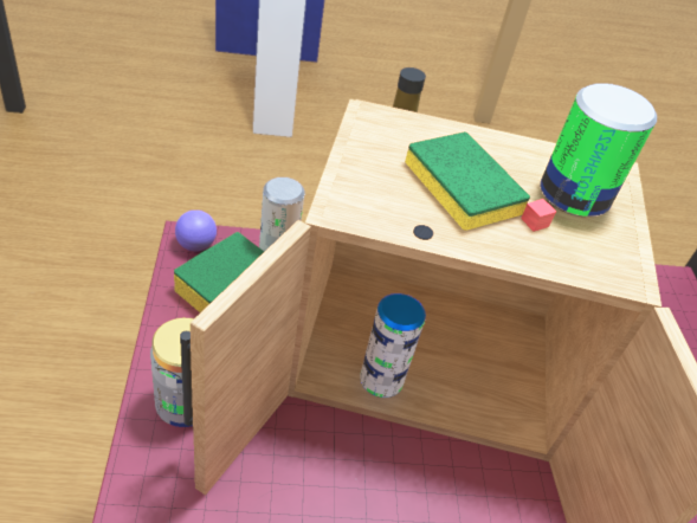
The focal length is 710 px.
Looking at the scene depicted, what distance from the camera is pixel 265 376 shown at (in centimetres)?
73.3

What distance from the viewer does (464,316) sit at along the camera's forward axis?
0.956 m

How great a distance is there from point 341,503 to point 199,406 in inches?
8.79

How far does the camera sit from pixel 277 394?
80.1 centimetres

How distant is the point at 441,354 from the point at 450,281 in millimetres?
112

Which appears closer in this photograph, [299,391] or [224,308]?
[224,308]

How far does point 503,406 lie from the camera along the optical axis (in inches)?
33.90

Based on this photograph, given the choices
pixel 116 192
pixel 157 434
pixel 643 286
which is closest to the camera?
pixel 643 286

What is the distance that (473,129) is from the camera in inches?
31.31

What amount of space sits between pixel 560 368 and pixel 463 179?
297 mm

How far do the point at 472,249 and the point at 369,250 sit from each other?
31.3 centimetres

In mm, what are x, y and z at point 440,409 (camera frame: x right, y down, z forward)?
(110, 176, 844)

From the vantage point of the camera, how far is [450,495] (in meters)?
0.782

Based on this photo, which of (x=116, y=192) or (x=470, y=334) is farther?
(x=116, y=192)

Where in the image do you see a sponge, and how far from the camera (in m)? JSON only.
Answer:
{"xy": [214, 270], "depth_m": 0.914}

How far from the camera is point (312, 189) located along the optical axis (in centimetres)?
256.6

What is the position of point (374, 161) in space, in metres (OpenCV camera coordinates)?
(0.027, -0.103, 0.729)

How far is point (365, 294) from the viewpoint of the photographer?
3.147ft

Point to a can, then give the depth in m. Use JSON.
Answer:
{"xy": [392, 344], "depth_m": 0.770}

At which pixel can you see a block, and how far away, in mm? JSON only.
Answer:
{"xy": [537, 214], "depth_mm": 673}
